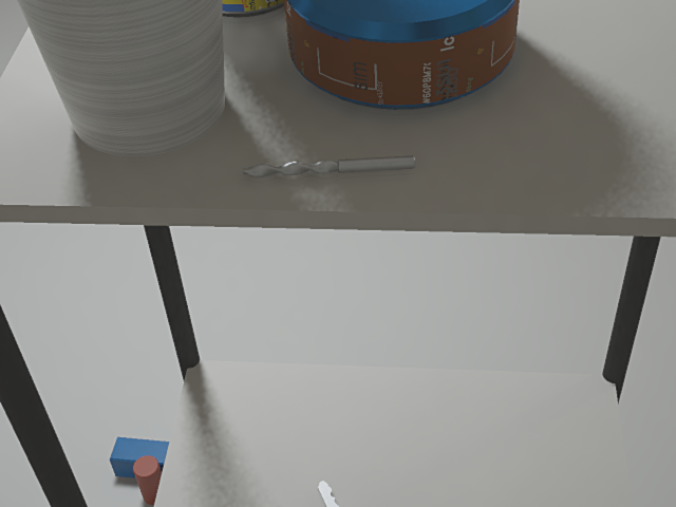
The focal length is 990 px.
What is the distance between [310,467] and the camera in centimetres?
61.6

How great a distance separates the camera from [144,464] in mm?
947

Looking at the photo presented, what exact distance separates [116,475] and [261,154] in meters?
0.738

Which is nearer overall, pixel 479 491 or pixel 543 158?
pixel 543 158

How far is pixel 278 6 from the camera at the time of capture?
39.5cm

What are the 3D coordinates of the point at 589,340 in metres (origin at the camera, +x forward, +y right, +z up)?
(1.093, 0.279, -0.097)

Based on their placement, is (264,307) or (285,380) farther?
(264,307)

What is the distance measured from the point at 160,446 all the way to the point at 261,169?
2.334 ft

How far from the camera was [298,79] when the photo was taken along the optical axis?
1.192 feet

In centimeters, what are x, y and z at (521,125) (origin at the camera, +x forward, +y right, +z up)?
(33.8, 6.3, 4.4)

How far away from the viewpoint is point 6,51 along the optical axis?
61.69 inches

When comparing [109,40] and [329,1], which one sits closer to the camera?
[109,40]

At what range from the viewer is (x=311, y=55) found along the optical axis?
1.132 feet

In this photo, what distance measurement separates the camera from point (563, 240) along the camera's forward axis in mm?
1206

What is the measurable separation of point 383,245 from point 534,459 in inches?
24.51

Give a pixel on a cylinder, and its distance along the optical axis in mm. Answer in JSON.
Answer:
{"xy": [148, 477], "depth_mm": 938}

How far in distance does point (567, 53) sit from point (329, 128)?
0.319 feet

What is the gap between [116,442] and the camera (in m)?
0.989
